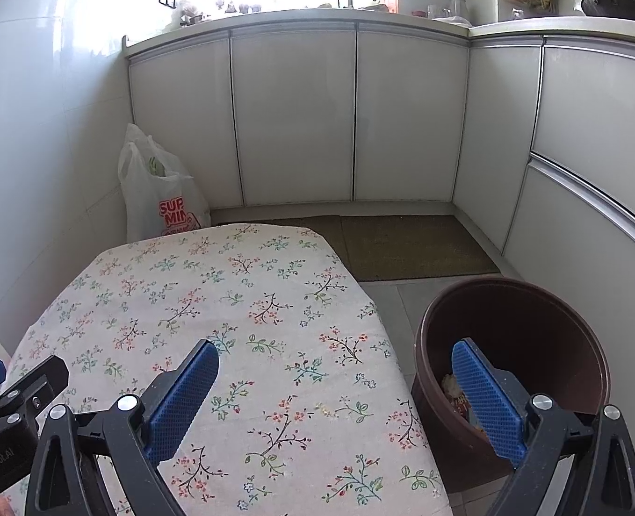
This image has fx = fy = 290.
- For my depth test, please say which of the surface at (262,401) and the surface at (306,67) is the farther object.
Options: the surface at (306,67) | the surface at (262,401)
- the surface at (306,67)
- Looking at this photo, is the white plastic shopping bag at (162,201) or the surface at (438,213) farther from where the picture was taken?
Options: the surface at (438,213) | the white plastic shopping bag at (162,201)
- the surface at (438,213)
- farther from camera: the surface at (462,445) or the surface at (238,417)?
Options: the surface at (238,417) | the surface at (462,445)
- the surface at (238,417)
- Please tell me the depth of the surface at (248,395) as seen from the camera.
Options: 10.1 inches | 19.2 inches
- 10.1 inches
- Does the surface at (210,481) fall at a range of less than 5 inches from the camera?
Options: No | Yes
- No
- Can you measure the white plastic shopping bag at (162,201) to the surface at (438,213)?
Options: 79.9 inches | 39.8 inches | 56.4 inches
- 39.8 inches
